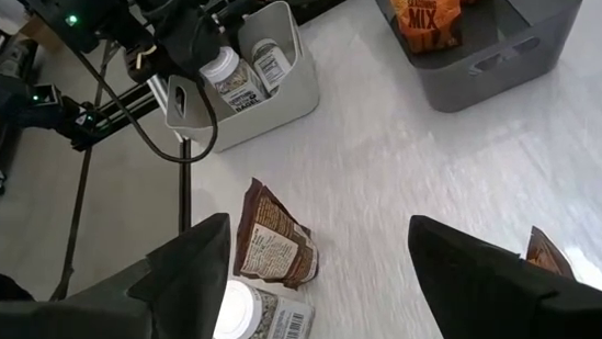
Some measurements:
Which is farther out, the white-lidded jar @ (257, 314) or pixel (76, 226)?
Pixel (76, 226).

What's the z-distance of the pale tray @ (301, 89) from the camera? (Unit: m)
About 0.422 m.

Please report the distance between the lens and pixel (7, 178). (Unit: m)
About 2.676 m.

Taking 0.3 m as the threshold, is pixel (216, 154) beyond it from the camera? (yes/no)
Yes.

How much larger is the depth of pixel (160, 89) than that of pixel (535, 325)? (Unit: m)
About 0.477 m.

